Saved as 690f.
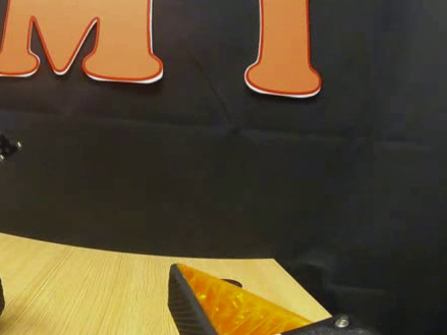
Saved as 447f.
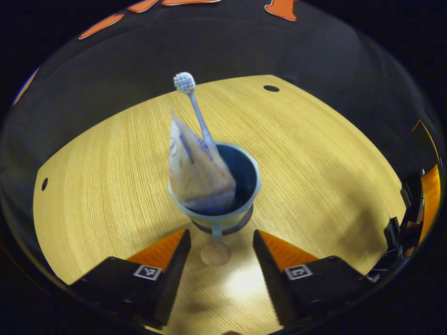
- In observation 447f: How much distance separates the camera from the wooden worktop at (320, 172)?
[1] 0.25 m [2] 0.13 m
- [1]
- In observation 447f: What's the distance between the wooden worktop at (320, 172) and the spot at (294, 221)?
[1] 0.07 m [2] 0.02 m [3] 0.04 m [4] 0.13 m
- [4]
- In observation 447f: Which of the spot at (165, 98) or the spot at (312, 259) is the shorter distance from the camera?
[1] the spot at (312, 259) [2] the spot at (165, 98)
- [1]
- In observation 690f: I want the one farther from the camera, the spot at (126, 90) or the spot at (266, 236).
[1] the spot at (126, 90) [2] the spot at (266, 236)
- [2]
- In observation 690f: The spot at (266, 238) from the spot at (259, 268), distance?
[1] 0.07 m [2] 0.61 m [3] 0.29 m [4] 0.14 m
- [1]
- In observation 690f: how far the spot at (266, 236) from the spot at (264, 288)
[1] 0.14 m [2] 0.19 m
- [1]
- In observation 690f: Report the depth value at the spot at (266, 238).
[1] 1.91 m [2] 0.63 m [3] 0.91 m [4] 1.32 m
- [2]
